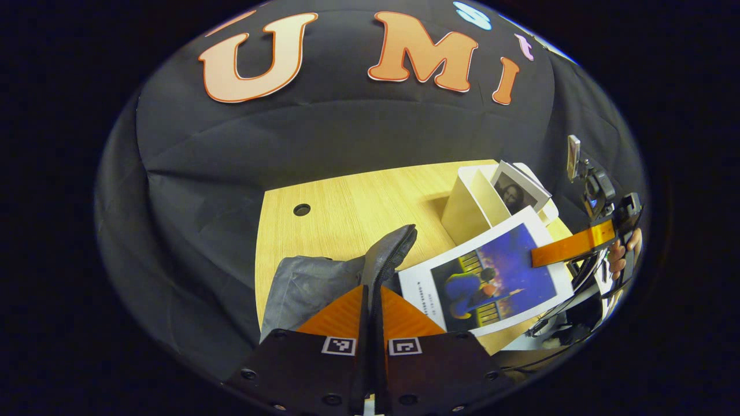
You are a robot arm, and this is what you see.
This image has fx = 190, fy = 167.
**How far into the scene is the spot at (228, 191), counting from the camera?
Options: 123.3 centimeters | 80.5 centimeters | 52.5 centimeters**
52.5 centimeters

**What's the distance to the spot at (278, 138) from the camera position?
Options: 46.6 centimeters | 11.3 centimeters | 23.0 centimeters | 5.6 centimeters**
46.6 centimeters

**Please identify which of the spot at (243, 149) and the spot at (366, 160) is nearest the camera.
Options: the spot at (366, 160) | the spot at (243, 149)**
the spot at (243, 149)

